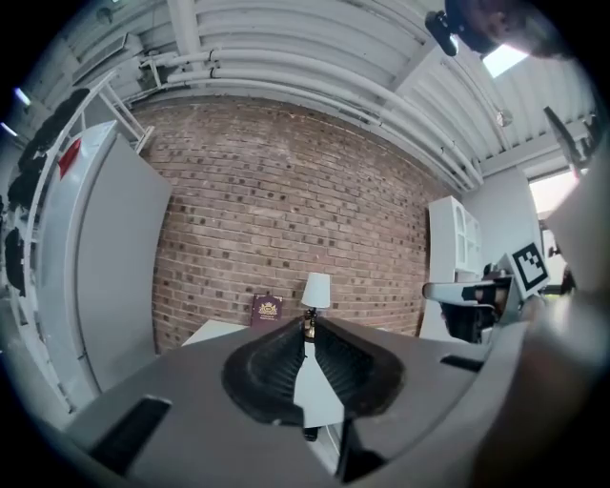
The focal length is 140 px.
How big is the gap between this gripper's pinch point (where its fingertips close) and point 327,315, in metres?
0.891

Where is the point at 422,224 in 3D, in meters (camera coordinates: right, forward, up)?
(1.160, 1.202, 0.203)

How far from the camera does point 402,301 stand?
1.057 metres

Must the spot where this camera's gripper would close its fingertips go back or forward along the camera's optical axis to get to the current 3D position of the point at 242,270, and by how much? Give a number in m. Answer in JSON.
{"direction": "forward", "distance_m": 0.677}

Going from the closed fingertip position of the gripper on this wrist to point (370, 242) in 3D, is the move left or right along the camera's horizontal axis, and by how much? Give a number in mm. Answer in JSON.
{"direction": "right", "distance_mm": 464}

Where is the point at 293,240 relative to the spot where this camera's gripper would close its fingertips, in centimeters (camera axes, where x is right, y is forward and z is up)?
(-9.2, 76.6, 7.8)

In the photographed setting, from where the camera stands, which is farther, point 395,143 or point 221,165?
point 395,143

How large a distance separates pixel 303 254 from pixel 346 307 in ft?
1.551

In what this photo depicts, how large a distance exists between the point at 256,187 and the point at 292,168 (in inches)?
11.00

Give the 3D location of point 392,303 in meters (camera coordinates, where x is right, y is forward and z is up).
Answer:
(0.699, 1.027, -0.483)

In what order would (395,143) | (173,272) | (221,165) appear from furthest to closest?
1. (395,143)
2. (221,165)
3. (173,272)

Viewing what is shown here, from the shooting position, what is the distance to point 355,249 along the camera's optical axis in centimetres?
97.9

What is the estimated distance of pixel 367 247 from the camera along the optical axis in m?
1.004

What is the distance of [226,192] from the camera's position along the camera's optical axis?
2.624ft

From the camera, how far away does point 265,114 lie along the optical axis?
911 mm

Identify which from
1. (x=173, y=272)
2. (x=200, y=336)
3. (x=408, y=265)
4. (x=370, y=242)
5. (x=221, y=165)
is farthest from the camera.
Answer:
(x=408, y=265)

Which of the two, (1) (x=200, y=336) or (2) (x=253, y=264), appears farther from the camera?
(2) (x=253, y=264)

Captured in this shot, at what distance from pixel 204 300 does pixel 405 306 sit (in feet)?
5.022

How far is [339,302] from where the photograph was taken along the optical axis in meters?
0.916

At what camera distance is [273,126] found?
91.6 cm

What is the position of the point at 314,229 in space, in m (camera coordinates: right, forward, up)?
(0.047, 0.916, 0.100)

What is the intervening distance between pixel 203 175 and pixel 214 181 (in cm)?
10.0

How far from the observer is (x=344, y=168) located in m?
1.023

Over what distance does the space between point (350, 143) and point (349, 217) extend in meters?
0.701

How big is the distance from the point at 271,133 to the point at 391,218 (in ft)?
3.832

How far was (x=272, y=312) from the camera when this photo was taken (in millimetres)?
730
